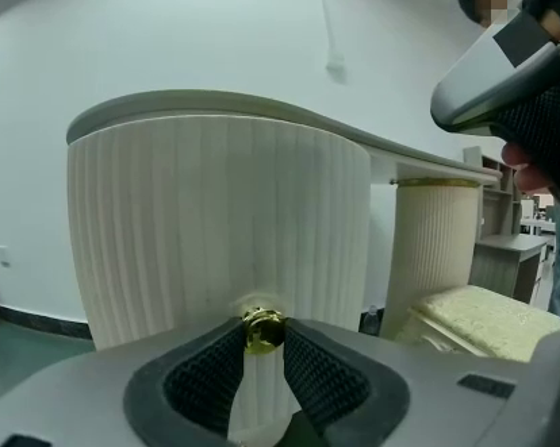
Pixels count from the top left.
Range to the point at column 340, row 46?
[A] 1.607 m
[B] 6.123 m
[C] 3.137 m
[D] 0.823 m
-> D
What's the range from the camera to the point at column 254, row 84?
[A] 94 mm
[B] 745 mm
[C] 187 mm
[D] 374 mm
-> B
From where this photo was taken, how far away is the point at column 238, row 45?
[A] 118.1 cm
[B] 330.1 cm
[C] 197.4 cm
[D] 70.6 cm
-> D
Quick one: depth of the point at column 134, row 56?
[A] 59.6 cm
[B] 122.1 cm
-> A
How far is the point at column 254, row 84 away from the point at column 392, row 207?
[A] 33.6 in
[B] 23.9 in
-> A
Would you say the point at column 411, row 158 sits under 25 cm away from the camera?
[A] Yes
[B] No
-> B
